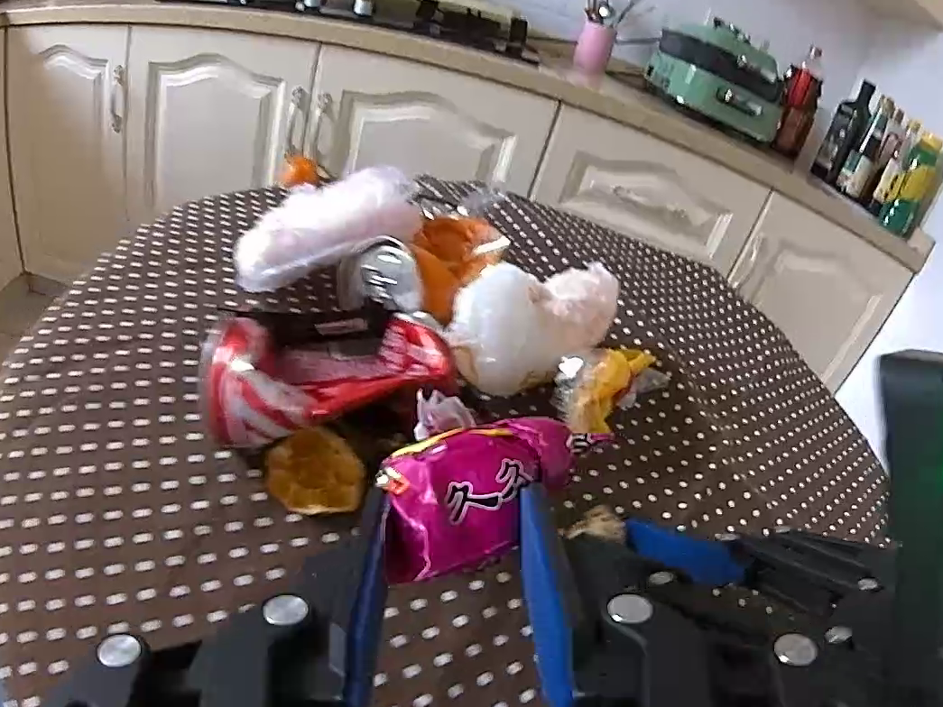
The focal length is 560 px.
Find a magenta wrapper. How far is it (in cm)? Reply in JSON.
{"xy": [455, 488], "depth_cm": 12.9}
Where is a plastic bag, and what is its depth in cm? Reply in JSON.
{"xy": [319, 224], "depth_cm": 29.6}
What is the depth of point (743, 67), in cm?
81.7
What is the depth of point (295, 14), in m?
0.795
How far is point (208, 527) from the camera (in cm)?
19.2
